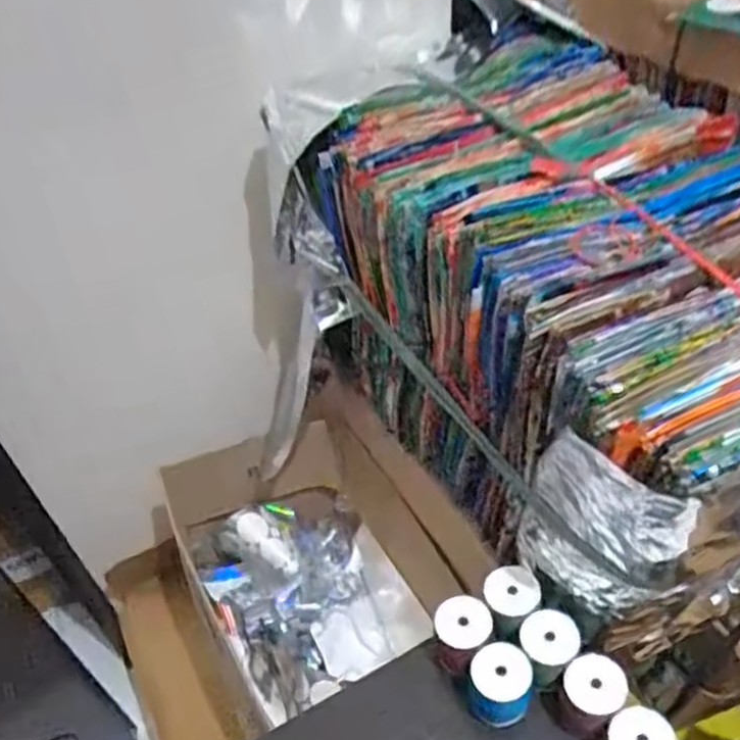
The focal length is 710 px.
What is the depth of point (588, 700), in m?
0.641
